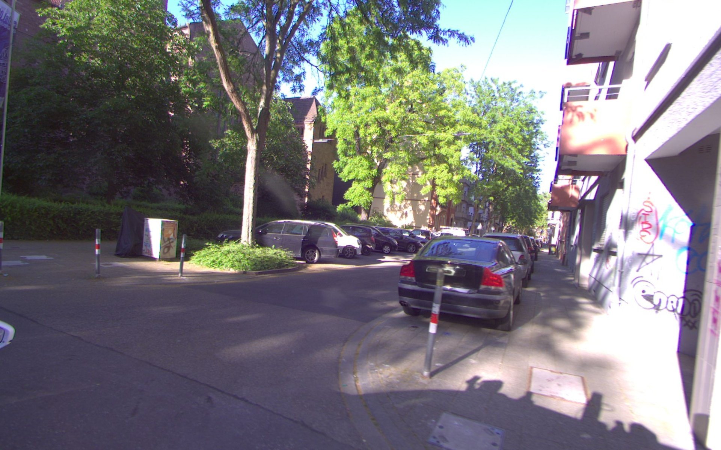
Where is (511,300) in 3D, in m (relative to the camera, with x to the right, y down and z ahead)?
(2.20, 0.93, 5.45)

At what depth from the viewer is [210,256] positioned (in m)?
10.6

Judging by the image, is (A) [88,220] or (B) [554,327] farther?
(A) [88,220]

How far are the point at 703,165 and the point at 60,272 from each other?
37.6 feet

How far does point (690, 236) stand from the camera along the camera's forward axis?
17.2ft

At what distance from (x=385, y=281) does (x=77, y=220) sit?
33.2ft

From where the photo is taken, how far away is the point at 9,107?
14050 mm

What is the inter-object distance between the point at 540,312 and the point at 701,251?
2.91 m

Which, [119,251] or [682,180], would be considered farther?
[119,251]

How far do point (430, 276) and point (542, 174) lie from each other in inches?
2341

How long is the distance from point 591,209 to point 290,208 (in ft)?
58.1

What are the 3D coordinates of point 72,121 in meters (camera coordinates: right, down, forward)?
(-10.63, -4.02, 13.61)

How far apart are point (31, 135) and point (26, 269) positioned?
32.1 ft

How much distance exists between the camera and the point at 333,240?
1425 cm

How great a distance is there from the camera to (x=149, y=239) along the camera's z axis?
405 inches

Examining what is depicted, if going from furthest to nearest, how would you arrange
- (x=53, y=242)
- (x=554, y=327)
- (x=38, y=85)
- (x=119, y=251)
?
(x=38, y=85), (x=53, y=242), (x=119, y=251), (x=554, y=327)

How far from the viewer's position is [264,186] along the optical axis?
25.1 meters

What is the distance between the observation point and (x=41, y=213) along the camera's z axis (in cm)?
1104

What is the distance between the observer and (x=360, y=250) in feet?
57.1

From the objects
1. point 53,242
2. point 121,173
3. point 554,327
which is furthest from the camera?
point 121,173

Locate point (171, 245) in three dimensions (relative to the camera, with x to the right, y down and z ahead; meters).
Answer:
(-5.35, 0.28, 10.41)

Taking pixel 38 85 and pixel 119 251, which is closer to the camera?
pixel 119 251

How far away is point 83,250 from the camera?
34.2 feet
